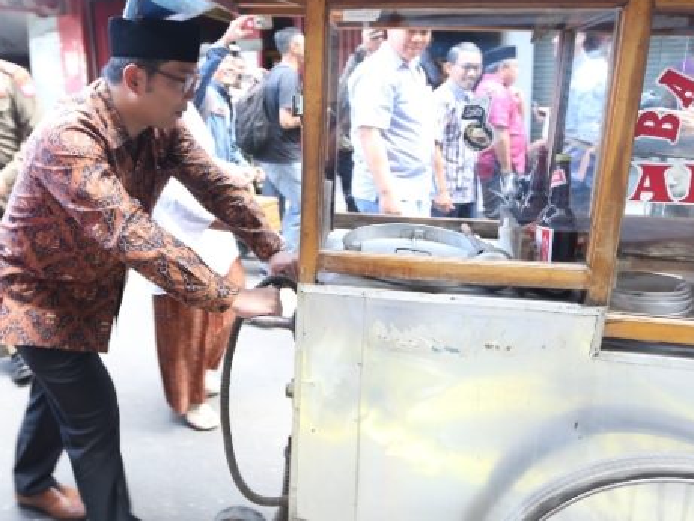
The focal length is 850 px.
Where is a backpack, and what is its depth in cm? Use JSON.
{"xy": [252, 119], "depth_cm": 477.5}
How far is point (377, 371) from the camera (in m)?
2.039
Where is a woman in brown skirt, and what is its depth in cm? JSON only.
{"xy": [188, 322], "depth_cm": 322.9}
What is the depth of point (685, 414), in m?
1.971
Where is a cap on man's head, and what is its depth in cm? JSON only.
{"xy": [154, 39], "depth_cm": 217.2}
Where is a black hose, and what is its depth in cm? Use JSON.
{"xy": [226, 420], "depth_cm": 242.9}
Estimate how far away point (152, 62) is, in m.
2.197
